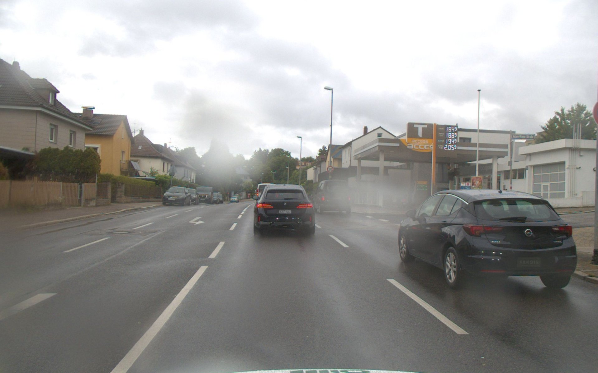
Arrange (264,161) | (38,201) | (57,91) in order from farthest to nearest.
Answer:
(57,91)
(38,201)
(264,161)

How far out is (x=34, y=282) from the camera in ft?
25.6

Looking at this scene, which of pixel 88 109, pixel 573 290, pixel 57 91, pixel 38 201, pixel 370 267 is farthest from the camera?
pixel 88 109

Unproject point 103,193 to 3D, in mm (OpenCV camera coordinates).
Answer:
(-12668, 625, 31780)

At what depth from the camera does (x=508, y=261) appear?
21.9 ft

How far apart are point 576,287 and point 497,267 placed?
1.25m

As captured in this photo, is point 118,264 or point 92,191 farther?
point 92,191

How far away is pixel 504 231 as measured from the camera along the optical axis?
265 inches

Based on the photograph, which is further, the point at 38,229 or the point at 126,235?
the point at 38,229

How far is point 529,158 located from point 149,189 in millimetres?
32644

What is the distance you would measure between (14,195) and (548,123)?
19.5m

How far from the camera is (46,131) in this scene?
3651 cm

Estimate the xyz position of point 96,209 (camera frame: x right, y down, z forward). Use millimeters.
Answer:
(-11369, 1385, 27578)

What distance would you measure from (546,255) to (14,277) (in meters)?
8.03

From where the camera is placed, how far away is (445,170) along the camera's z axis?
56.1 meters

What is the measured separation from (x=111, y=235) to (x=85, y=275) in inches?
272

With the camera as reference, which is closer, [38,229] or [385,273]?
[385,273]

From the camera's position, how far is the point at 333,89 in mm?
45776

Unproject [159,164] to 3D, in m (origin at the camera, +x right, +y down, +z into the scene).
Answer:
(-22.62, -2.85, 78.61)

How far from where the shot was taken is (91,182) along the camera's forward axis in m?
30.0

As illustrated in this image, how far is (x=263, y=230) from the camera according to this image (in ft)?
47.3

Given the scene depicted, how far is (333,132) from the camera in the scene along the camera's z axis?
45360 millimetres

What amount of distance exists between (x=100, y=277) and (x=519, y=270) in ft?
21.0
